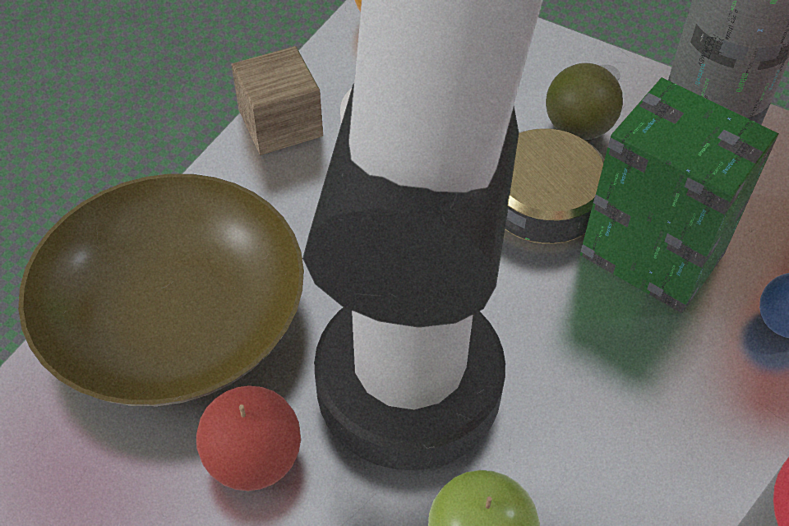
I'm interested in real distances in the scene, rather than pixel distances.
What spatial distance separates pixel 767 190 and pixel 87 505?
515 mm

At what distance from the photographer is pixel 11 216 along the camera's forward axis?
1.883m

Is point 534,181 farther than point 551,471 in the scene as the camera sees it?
Yes

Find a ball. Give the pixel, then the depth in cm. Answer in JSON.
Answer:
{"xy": [584, 100], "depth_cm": 72.1}

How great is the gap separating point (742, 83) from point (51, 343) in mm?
492

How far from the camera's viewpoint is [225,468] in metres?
0.559

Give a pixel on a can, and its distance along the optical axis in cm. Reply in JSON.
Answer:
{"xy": [552, 186], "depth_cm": 69.1}

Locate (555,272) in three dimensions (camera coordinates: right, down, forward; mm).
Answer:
(111, 7, 691)

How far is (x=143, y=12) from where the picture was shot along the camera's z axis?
2.228 meters

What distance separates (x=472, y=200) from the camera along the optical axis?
0.437 metres

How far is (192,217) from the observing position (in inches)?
27.39

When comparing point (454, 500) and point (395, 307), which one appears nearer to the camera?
point (395, 307)

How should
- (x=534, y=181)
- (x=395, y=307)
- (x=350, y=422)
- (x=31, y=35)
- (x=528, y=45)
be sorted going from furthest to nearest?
(x=31, y=35)
(x=534, y=181)
(x=350, y=422)
(x=395, y=307)
(x=528, y=45)

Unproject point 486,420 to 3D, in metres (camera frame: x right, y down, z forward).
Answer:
(0.054, 0.093, 0.592)

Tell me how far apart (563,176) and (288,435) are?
0.270 metres

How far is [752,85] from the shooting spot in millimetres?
697

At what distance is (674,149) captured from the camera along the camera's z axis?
594 mm

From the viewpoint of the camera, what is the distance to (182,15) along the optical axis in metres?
2.224

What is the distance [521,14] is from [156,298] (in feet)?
1.272
